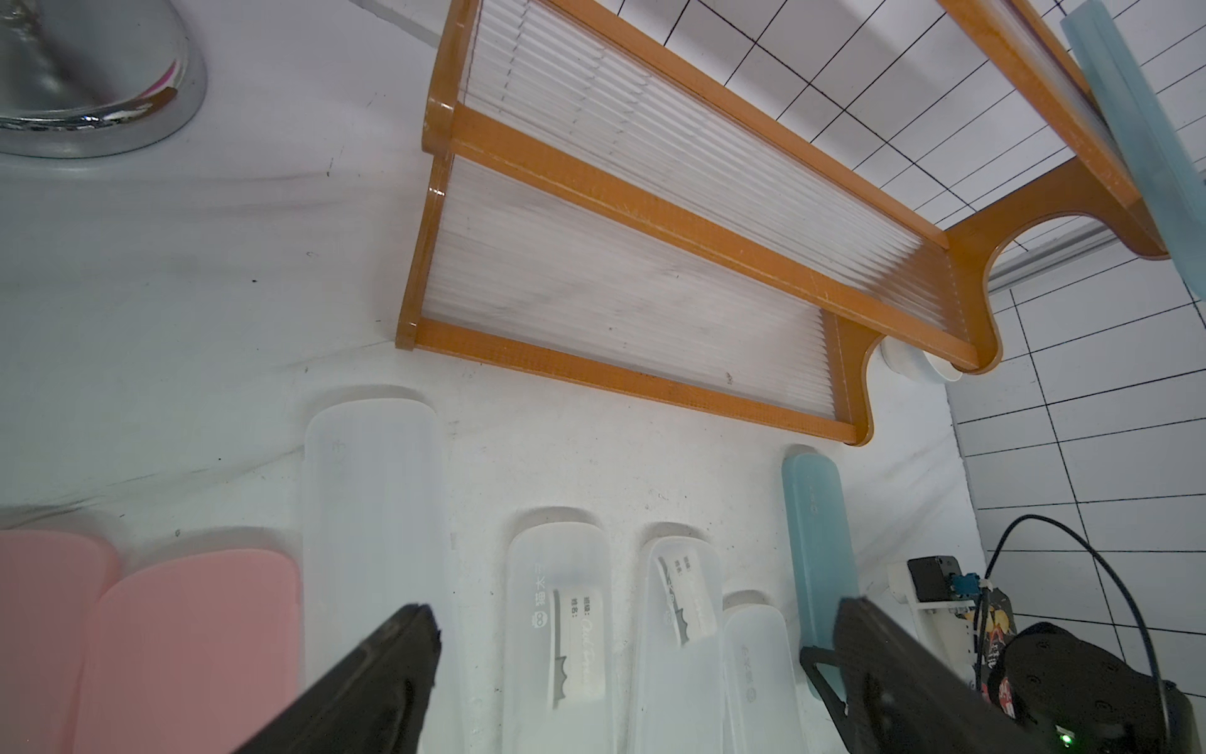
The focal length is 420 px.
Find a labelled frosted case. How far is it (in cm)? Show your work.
Position in the image: (559, 687)
Edge pixels: (505, 638), (610, 638)
Apparent size = 610 - 505 = 105 px
Physical size ≈ 7.6 cm
Depth = focal length * physical size / apparent size = 420 * 7.6 / 105 = 30.4 cm
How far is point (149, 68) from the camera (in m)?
0.257
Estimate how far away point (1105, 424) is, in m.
0.559
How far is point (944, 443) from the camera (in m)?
0.653
